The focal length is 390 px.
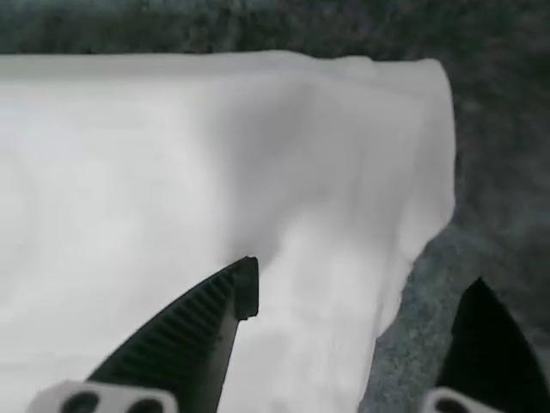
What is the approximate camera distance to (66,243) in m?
0.141

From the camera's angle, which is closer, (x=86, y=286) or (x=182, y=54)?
(x=182, y=54)

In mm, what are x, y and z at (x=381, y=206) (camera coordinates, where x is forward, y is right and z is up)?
(128, 32, 0)

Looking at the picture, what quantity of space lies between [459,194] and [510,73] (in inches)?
1.58

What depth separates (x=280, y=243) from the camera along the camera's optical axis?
0.134 m

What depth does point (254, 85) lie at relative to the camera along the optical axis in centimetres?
11.7

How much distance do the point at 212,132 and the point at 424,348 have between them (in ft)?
0.429

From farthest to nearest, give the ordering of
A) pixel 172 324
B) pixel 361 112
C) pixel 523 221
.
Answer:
pixel 523 221
pixel 361 112
pixel 172 324

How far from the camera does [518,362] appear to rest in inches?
3.32

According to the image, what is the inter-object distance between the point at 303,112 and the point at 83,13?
2.64 inches

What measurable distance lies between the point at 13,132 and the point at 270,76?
8.1 centimetres

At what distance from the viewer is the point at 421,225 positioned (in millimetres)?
137

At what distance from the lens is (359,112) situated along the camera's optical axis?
11.7cm

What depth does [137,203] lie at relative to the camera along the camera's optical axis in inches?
5.15

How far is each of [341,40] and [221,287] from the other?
3.11 inches

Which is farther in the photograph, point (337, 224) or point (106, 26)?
point (337, 224)

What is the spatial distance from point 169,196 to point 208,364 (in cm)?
5.9

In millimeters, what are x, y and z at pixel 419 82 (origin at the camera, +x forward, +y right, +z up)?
(115, 40, 37)

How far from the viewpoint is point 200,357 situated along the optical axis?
0.089m

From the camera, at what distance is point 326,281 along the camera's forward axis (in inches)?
5.50

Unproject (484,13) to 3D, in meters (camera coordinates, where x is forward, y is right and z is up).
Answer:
(0.106, 0.055, 0.053)

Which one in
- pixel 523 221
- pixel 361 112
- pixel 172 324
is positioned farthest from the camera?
pixel 523 221

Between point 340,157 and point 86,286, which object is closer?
point 340,157
